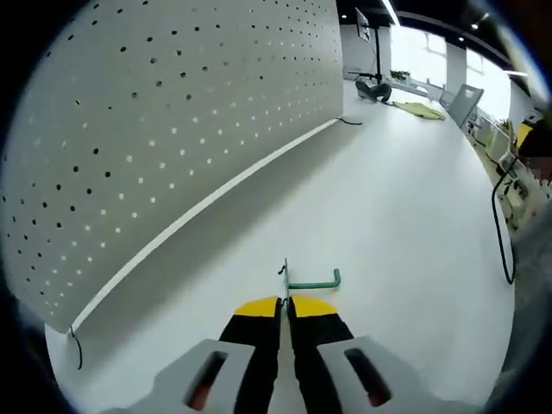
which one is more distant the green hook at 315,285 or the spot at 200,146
spot at 200,146

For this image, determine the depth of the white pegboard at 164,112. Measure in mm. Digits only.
125

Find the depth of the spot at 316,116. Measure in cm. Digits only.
32

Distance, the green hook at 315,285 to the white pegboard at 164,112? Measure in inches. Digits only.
8

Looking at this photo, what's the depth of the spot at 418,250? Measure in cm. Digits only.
13

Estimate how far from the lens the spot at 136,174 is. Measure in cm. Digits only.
13

